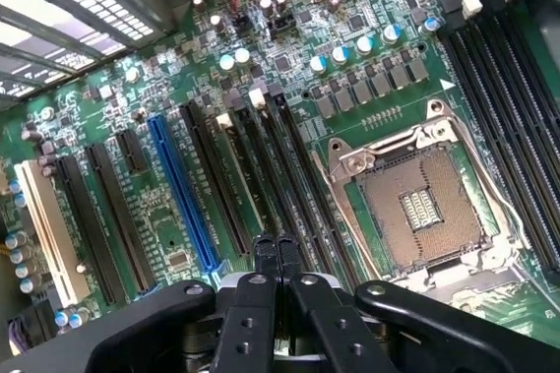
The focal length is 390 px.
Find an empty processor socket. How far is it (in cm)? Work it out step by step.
Position in the image: (418, 207)
Edge pixels: (399, 157), (442, 260)
Size in the image = sqrt((442 - 399)^2 + (260 - 157)^2) = 112 px
True size ≈ 5.8 cm
Distance = focal length * true size / size in the image = 390 * 5.8 / 112 = 20.2 cm
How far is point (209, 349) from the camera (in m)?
0.099
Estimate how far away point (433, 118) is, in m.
0.202
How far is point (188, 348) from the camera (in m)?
0.098
